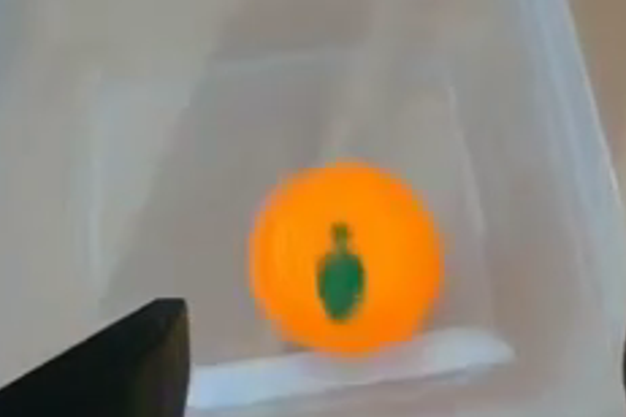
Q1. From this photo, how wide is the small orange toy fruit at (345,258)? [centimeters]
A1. Around 5.0 cm

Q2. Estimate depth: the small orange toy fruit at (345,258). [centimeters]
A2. Around 21.9 cm

